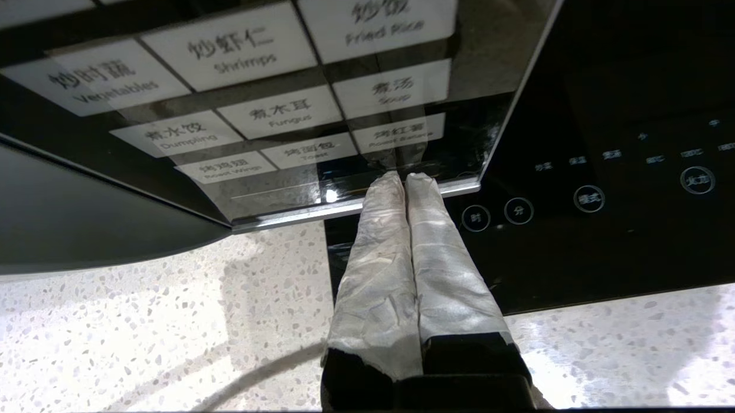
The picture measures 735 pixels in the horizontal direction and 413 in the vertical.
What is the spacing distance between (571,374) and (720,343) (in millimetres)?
59

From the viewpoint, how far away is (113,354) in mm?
188

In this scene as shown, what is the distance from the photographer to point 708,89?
0.17 meters

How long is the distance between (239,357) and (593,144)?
0.19 meters

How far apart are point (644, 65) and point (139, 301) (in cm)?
26.8

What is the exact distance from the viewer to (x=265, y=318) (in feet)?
0.60

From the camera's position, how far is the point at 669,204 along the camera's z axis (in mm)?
165

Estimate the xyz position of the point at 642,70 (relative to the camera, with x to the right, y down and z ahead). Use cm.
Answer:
(12.6, -6.3, 17.7)

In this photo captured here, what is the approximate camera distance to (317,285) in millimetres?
182

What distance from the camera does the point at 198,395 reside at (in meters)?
0.18

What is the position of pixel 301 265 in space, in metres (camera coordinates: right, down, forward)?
(-0.032, 0.028, 0.186)

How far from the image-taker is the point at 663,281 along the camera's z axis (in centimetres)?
16.0

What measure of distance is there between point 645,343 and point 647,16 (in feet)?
0.49

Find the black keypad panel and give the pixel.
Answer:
[294, 110]

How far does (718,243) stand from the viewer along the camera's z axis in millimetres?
160
